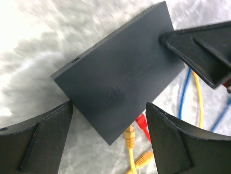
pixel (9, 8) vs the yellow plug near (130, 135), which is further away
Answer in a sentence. The yellow plug near (130, 135) sits farther back.
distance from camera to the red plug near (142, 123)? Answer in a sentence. I'd say 201 mm.
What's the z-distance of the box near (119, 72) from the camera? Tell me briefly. 153 mm from the camera.
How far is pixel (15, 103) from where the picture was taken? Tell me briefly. 130 mm or so.
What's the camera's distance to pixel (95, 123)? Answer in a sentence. It's about 149 mm away.
